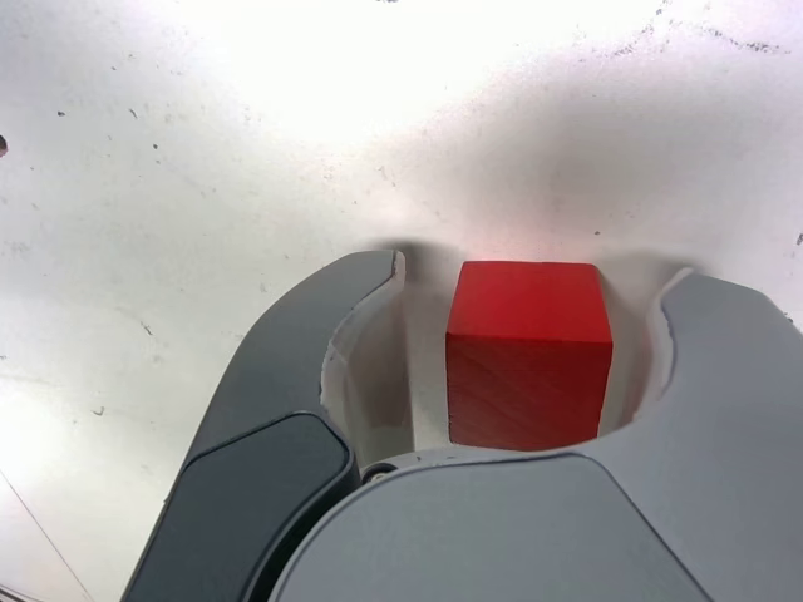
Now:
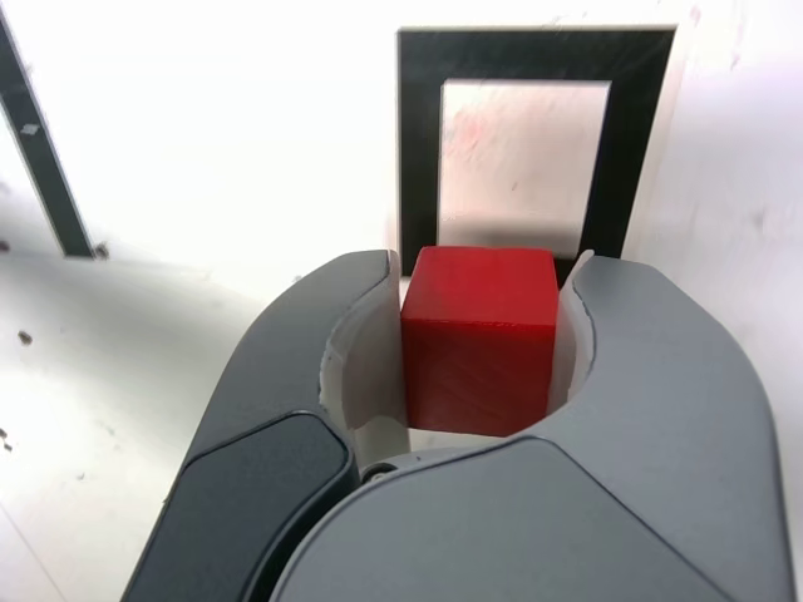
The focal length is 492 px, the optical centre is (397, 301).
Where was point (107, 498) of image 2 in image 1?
[139, 446]
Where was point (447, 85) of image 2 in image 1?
out of view
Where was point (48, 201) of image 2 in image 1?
out of view
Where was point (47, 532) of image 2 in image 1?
[55, 496]
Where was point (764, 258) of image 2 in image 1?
out of view
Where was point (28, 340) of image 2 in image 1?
out of view
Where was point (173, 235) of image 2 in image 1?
out of view
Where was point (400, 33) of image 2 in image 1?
out of view
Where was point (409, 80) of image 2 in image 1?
out of view
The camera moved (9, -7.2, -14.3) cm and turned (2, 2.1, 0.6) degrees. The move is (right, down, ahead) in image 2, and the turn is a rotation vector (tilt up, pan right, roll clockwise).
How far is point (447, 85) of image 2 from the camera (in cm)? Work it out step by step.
Same point in image 1: out of view, so can't triangulate
Depth ≈ 19.0 cm
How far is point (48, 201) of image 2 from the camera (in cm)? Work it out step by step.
Same point in image 1: out of view, so can't triangulate
Depth ≈ 25.2 cm
